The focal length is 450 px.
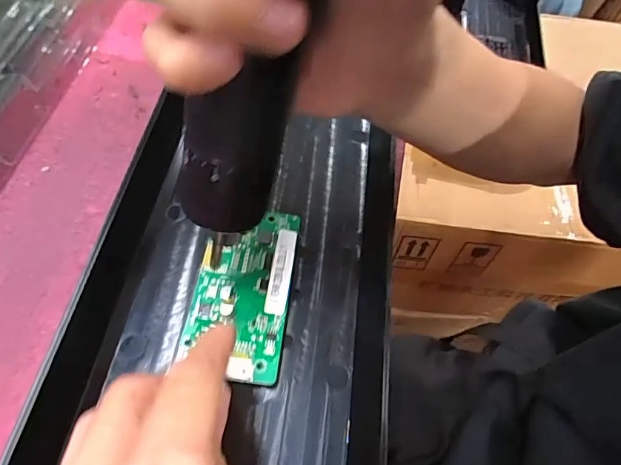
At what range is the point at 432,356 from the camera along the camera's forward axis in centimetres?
43.3

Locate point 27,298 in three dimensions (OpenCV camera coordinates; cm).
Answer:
(-14.6, 3.4, 23.1)

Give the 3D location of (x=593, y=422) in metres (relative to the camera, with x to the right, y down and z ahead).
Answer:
(0.167, 0.112, 0.264)

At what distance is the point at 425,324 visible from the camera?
0.85 metres

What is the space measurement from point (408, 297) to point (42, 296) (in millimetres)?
603

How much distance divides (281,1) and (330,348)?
0.538 feet

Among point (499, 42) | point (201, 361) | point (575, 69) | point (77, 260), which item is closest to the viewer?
point (201, 361)

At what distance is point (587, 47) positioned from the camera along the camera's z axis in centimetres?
86.9

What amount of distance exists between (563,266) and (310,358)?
1.769 ft

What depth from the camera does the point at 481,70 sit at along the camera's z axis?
0.21 meters

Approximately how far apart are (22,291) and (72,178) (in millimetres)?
76

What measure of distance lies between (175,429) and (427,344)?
14.82 inches

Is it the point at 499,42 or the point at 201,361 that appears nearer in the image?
the point at 201,361

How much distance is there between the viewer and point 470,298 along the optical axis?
0.73 m

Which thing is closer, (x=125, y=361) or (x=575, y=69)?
(x=125, y=361)

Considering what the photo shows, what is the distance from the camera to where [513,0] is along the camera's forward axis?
852mm

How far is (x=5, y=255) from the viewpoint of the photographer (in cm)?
24.1

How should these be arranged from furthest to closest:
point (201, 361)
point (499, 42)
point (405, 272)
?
point (499, 42) > point (405, 272) > point (201, 361)

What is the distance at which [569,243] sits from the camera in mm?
585

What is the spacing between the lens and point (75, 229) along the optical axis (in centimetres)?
25.5

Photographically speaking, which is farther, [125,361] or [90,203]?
[90,203]

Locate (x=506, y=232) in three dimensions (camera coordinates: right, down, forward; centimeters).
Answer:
(25.4, 0.0, 58.0)

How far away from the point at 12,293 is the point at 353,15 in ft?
0.71
